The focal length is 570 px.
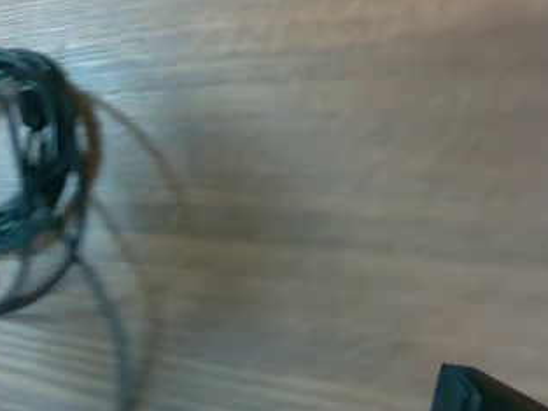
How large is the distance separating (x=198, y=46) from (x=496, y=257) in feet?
0.461

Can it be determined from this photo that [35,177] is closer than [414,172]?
No

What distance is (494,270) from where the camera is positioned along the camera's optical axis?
7.82 inches

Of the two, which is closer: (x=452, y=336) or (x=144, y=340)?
(x=452, y=336)

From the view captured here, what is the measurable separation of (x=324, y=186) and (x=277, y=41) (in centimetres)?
6.3

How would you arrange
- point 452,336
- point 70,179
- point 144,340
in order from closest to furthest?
point 452,336, point 144,340, point 70,179

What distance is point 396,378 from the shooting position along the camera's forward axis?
7.99 inches

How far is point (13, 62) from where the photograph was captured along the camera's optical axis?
0.261 meters

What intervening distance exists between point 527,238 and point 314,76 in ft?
0.303

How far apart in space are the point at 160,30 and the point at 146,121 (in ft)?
0.139

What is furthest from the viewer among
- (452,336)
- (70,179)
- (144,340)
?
(70,179)

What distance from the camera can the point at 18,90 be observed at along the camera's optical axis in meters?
0.265

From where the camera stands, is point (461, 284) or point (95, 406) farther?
point (95, 406)

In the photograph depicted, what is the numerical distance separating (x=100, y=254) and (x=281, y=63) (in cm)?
11.2

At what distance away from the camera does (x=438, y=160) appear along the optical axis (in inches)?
8.17

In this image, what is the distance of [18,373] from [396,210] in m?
0.181

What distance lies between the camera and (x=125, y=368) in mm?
233

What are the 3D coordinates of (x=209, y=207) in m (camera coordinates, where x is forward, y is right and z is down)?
(0.231, -0.027, 0.001)

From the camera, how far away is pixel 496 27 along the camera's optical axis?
0.208 metres

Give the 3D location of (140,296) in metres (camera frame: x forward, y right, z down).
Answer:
(0.235, -0.056, 0.038)

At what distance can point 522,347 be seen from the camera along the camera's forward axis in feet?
0.635

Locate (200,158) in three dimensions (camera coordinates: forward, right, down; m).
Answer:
(0.235, -0.031, -0.020)

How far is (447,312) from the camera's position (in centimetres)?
20.1
